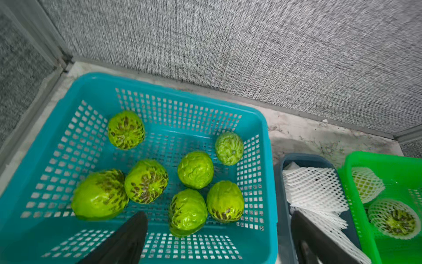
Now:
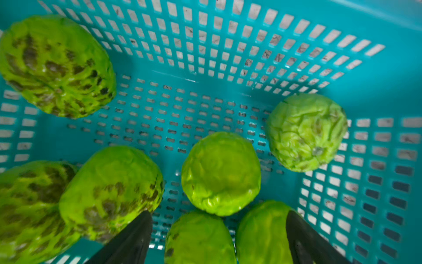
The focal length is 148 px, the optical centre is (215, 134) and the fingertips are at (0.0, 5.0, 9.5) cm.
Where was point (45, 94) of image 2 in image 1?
[122, 137]
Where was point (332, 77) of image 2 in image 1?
[234, 125]
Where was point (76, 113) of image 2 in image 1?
[128, 146]
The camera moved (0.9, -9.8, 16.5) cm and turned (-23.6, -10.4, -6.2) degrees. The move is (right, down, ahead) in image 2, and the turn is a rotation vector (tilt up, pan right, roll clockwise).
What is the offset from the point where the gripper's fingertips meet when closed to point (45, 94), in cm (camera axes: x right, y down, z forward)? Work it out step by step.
Match in image 1: (122, 137)
Lens distortion: small
With the camera's turn undone = (122, 137) rotated by (23.6, 10.4, 6.2) degrees = (153, 67)
Shift in x = 153 - 45 = 108 px
Pixels from centre = 153 - 215 = -62 px
Depth = (focal length · move right - pixels from centre · move ahead) / shift = (148 · 0.9 - (-62) · 16.5) / 108 = (133.2 - (-1023)) / 108 = 1156.2 / 108 = 10.7 cm
Right of the camera ≈ -12.4 cm
Down from the camera ≈ -2.7 cm
From the fingertips = (right, down, depth) - fingertips = (-12.4, -2.7, 10.7) - (0.0, 5.0, 9.5) = (-12.4, -7.7, 1.2) cm
If I closed now, would that point be between the fingertips? no
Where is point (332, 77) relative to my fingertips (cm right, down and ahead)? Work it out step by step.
Match in image 1: (234, 125)
Lens distortion: small
With the camera's turn undone = (234, 125) rotated by (23.6, 10.4, 6.2) degrees = (271, 61)
Shift in x = 271 - 332 = -61 px
Pixels from centre = 271 - 215 = 56 px
Depth = (focal length · move right - pixels from centre · move ahead) / shift = (148 · 0.9 - 56 · 16.5) / (-61) = (133.2 - 924) / (-61) = -790.8 / (-61) = 13.0 cm
Right of the camera ≈ 10.3 cm
Down from the camera ≈ -4.8 cm
From the fingertips = (right, down, depth) - fingertips = (10.3, -4.8, 13.0) - (0.0, 5.0, 9.5) = (10.3, -9.8, 3.5) cm
If I closed now, would that point be between the fingertips? no
